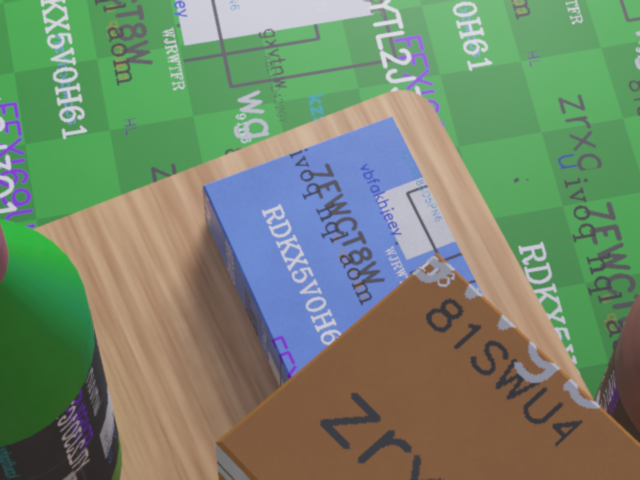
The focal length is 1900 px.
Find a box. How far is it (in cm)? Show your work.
Location: (325, 238)
Edge pixels: (236, 288), (433, 198)
Span in the image = √((433 − 236)² + (288 − 198)²) = 217 px
Actual span ≈ 7.5 cm
Distance = focal length × actual span ÷ span in the image = 1900 × 7.5 ÷ 217 = 65.7 cm
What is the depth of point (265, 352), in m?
0.659
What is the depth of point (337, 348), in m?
0.336
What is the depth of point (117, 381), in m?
0.657
